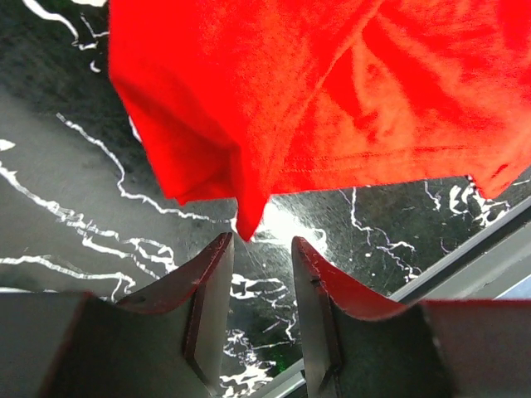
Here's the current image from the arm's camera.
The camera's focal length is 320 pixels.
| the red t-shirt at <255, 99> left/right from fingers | Left 0.2 cm. |
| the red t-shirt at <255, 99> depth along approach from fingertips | 1.8 cm. |
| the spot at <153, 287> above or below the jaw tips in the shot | Below. |
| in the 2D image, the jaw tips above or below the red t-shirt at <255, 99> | Below. |
